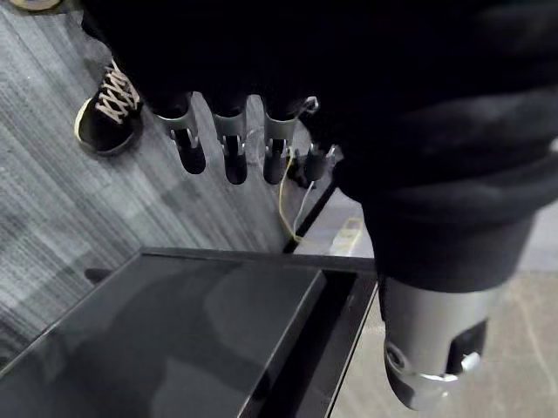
How far back from the surface at <424, 393> is the surface at <102, 204> along the optical axis? Answer: The distance from the camera to the surface at <102, 204> exceeds that to the surface at <424, 393> by 52.1 cm.
If I drew a straight line from the surface at <149, 201> to the surface at <57, 297>, how long would it be? Answer: The distance separating the surface at <149, 201> and the surface at <57, 297> is roughly 27.3 cm.
Depth to the surface at <11, 141>, please. Answer: From the lens, the surface at <11, 141> is about 49.2 cm away.
